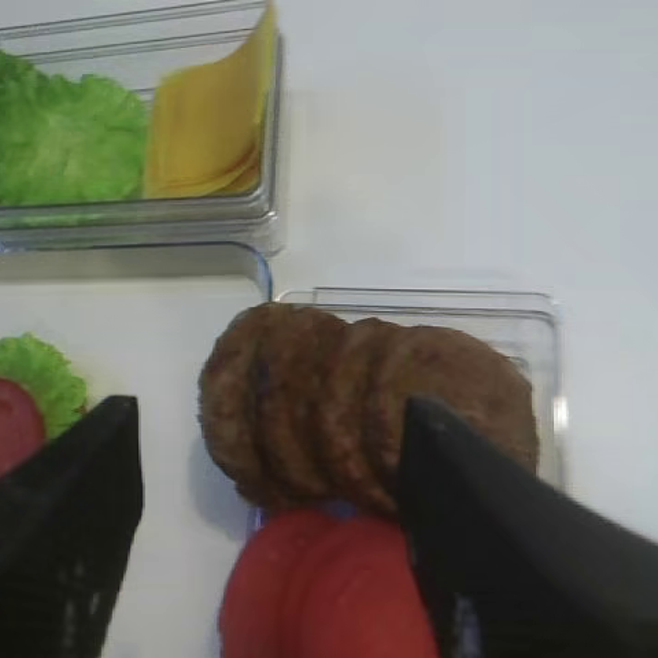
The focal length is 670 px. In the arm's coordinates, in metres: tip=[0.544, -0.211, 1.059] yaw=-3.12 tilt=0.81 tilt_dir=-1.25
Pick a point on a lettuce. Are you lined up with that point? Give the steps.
Lettuce: at (32, 137)
Spot straight below the gripper: (407, 531)
Error right in the image ≈ -0.207 m
Error up in the image ≈ 0.235 m
Image right, in the arm's axes = (cos(yaw), sin(yaw)) = (cos(-3.12), sin(-3.12)) = (-1.000, -0.022)
Image up, in the arm's axes = (-sin(yaw), cos(yaw)) = (0.022, -1.000)
Move = error right · image right + error up · image up = -0.207 · (-1.000, -0.022) + 0.235 · (0.022, -1.000) = (0.212, -0.230) m
New position = tip + move = (0.544, -0.211) + (0.212, -0.230) = (0.756, -0.441) m
Length of the move = √(0.212² + (-0.230)²) = 0.313 m
Lined up (within 0.02 m)? 0.313 ≥ 0.02, so no
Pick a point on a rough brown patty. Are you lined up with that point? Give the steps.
Rough brown patty: at (346, 390)
Spot straight below the gripper: (407, 531)
Error right in the image ≈ -0.016 m
Error up in the image ≈ 0.057 m
Image right, in the arm's axes = (cos(yaw), sin(yaw)) = (cos(-3.12), sin(-3.12)) = (-1.000, -0.022)
Image up, in the arm's axes = (-sin(yaw), cos(yaw)) = (0.022, -1.000)
Move = error right · image right + error up · image up = -0.016 · (-1.000, -0.022) + 0.057 · (0.022, -1.000) = (0.017, -0.057) m
New position = tip + move = (0.544, -0.211) + (0.017, -0.057) = (0.561, -0.268) m
Length of the move = √(0.017² + (-0.057)²) = 0.059 m
Lined up (within 0.02 m)? 0.059 ≥ 0.02, so no
